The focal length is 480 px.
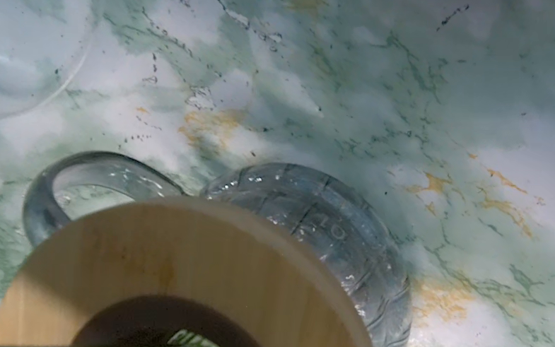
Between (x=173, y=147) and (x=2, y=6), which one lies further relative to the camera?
(x=2, y=6)

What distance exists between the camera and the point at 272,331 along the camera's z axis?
10.7 centimetres

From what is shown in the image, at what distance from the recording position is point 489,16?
182 millimetres

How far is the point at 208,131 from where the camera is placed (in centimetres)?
22.9

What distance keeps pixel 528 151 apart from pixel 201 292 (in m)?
0.141

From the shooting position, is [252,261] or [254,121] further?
[254,121]

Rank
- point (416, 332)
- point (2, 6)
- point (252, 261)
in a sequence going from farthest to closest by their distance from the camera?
point (2, 6) > point (416, 332) > point (252, 261)

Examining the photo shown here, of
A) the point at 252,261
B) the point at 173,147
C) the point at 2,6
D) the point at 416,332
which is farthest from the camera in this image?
the point at 2,6

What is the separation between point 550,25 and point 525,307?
0.109 metres

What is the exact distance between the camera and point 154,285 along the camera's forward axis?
117mm

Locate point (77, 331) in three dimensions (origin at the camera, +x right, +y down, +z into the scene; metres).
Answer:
(-0.046, 0.037, 0.126)

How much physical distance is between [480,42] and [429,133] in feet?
0.127

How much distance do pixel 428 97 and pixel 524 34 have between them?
0.044 meters

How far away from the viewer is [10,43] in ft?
0.851

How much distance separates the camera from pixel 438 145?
0.633 feet

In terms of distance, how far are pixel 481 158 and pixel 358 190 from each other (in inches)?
2.14

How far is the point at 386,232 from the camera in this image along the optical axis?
19.1 cm

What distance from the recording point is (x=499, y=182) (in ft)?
0.606

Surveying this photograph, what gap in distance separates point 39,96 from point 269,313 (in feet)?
0.625

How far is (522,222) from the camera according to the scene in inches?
7.17

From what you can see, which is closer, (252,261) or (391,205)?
(252,261)

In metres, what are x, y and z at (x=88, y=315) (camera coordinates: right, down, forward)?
(-0.043, 0.033, 0.124)

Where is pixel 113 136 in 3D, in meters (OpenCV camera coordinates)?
(-0.070, -0.013, 0.247)
